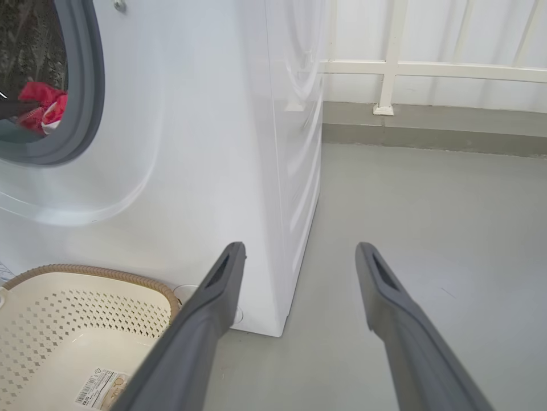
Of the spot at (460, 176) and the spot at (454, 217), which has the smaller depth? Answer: The spot at (454, 217)
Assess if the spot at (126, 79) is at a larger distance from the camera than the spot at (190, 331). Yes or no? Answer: Yes
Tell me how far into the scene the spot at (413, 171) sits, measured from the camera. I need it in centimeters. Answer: Approx. 86.8 cm
